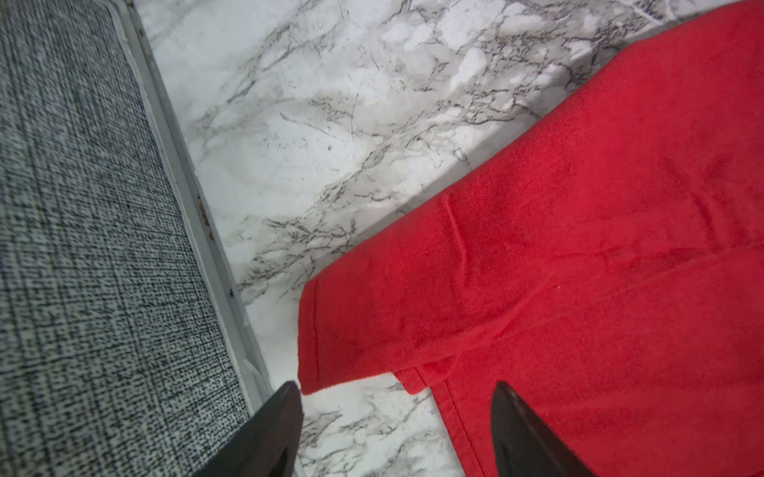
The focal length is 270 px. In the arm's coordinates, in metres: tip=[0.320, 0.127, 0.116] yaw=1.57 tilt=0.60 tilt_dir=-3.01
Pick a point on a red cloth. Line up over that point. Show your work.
Red cloth: at (579, 247)
Spot straight below the gripper: (400, 347)
Offset right in the image ≈ 0.119 m
Offset up in the image ≈ 0.056 m
Image right, in the arm's axes = (cos(yaw), sin(yaw)) = (cos(1.57), sin(1.57)) = (0.001, 1.000)
Image up, in the arm's axes = (-sin(yaw), cos(yaw)) = (-1.000, 0.001)
Move = offset right × image right + offset up × image up = 0.119 × (0.001, 1.000) + 0.056 × (-1.000, 0.001) = (-0.056, 0.119) m
Target = tip + move = (0.320, 0.127) + (-0.056, 0.119) = (0.264, 0.246) m
Length of the move = √((-0.056)² + 0.119²) = 0.132 m
Lined up already (within 0.02 m)? 0.132 ≥ 0.02, so no
